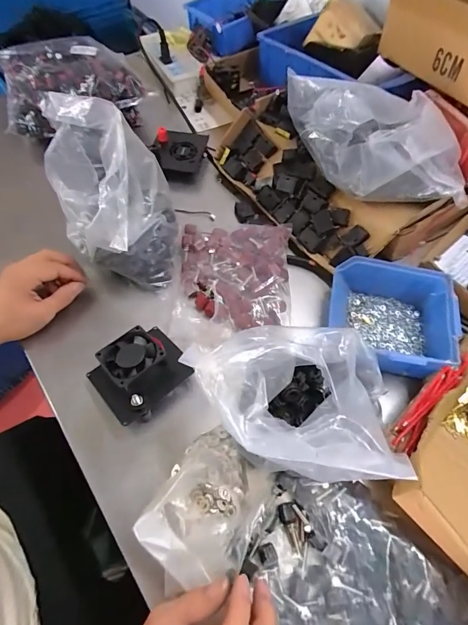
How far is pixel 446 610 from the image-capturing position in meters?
0.317

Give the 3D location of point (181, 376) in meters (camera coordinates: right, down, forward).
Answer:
(-0.059, 0.072, 0.402)

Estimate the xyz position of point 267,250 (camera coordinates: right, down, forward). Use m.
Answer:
(0.045, -0.084, 0.488)

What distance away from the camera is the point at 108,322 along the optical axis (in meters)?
0.502

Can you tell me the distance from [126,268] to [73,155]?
0.144 m

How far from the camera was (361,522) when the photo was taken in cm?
33.6

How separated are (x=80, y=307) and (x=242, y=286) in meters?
0.240

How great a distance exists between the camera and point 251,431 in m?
0.289

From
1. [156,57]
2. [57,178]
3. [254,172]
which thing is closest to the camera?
[57,178]

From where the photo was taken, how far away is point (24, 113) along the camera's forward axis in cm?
62.1

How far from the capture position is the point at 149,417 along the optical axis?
40.4 cm

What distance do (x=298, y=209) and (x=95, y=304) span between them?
32.8 cm

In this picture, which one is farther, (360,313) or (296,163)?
(296,163)

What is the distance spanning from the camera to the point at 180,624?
0.885ft

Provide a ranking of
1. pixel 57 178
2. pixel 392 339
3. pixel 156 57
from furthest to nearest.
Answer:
pixel 156 57
pixel 392 339
pixel 57 178

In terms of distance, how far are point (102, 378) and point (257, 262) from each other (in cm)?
23.7

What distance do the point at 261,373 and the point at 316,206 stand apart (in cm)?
28.0

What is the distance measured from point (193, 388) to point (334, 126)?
0.374m

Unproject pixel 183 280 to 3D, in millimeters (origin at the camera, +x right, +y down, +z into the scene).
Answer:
(-66, -42, 476)

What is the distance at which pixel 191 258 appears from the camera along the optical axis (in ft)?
1.662

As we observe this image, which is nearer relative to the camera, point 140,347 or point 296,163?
point 140,347

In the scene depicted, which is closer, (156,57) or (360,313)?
(360,313)

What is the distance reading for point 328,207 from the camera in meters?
0.510
